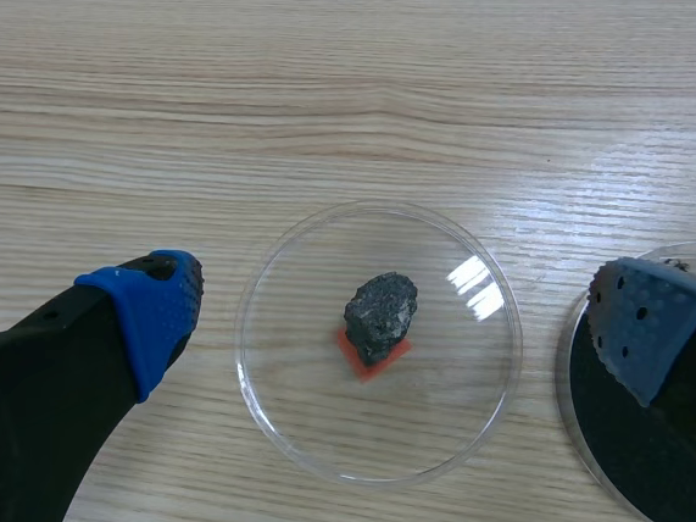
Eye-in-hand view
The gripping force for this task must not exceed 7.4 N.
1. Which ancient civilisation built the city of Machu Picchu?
The Inca civilisation
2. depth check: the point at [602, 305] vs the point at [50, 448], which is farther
the point at [602, 305]
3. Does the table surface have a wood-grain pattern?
Yes, the table surface has a visible wood-grain pattern.
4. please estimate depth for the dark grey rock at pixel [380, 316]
15.0 centimeters
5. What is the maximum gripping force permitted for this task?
7.4 N
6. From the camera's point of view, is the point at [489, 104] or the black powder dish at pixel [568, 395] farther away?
the point at [489, 104]
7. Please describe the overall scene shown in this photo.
A clear round dish sits on a light wood-grain surface, with a dark, rough rock and a small red piece visible within its outline. Two black gripper fingers with blue tips enter from the left and right sides. At the lower right, a round container with dark contents is partly hidden behind one of the fingers.
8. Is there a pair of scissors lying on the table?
No, there are no scissors visible on the table.
